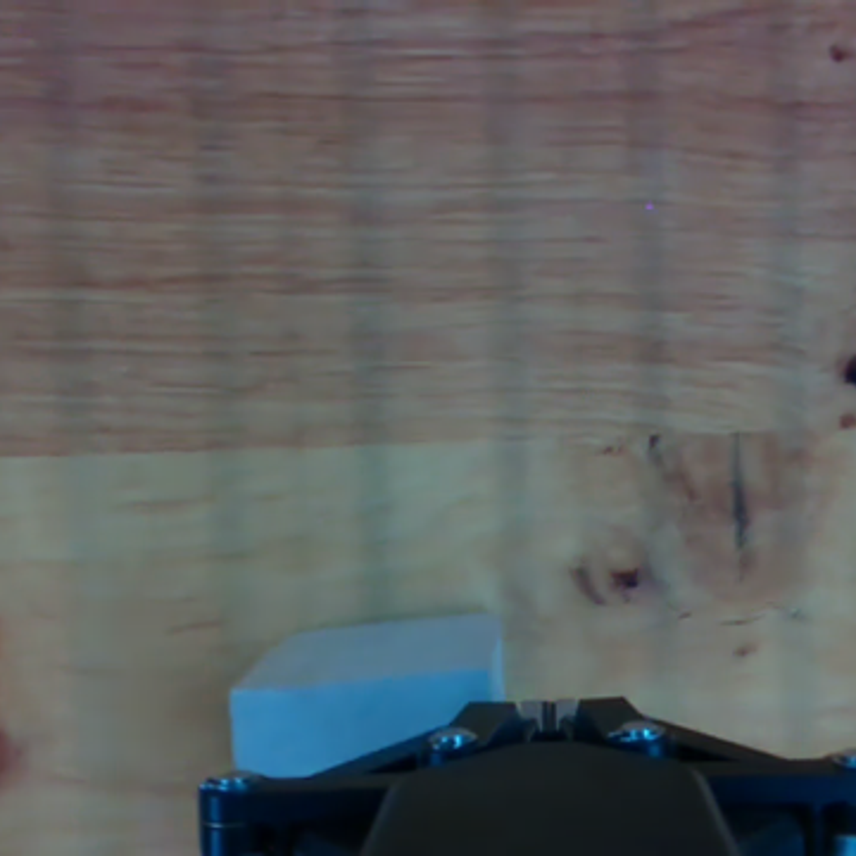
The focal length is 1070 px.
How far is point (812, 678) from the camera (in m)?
0.317
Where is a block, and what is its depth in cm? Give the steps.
Location: (367, 693)
Endpoints: (232, 728), (501, 638)
Apparent size = sqrt((501 - 232)^2 + (728 - 638)^2) = 284 px
Real size ≈ 6.7 cm
Distance from the camera = focal length * real size / apparent size = 1070 * 6.7 / 284 = 25.2 cm
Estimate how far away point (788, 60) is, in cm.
30.9
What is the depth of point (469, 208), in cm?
30.5
